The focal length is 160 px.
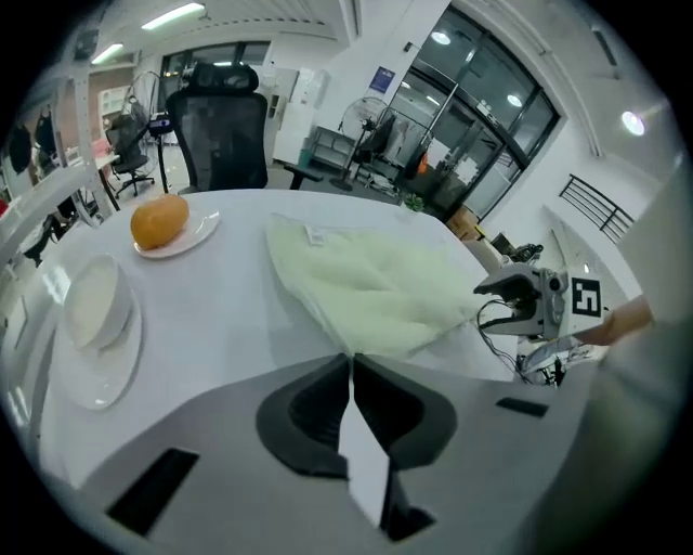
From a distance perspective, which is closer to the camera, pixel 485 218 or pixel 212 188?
pixel 212 188

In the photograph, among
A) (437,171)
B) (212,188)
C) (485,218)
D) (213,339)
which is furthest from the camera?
(485,218)

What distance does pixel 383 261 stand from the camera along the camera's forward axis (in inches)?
12.17

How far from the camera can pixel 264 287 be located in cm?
19.6

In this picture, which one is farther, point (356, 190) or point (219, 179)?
point (356, 190)

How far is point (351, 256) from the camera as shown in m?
0.275

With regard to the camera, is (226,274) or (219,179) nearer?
(226,274)

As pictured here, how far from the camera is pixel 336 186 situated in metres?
2.395

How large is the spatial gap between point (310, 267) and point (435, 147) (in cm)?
390.9

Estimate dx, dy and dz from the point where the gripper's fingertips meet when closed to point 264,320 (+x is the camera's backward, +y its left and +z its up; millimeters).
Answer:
(-62, 101, 4)

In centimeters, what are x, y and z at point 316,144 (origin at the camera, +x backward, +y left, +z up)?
(-243.0, 52.6, 237.0)

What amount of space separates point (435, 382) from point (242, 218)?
1.087 feet

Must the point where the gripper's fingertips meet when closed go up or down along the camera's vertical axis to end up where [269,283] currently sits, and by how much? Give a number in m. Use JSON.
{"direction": "up", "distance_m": 0.045}

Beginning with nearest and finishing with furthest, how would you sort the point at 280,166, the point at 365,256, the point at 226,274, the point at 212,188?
the point at 226,274 < the point at 365,256 < the point at 212,188 < the point at 280,166

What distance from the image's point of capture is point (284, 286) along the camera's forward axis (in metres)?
0.208

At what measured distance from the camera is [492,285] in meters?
0.185

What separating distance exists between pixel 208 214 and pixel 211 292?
15.7 centimetres

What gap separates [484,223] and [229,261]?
4960 mm

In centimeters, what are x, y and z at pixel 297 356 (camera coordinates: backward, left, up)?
(-16.4, 5.3, -8.6)

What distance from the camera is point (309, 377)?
7.9 centimetres

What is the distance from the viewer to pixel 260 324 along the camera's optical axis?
6.60 inches

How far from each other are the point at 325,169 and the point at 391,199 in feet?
4.548

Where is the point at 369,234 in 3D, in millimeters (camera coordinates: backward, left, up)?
(-348, -51, 93)

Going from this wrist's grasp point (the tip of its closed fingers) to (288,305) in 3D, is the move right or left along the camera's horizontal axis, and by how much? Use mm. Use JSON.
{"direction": "left", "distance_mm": 79}

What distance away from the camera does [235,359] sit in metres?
0.136

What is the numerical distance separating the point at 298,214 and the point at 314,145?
3113 millimetres

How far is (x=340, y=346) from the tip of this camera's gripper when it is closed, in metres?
0.084
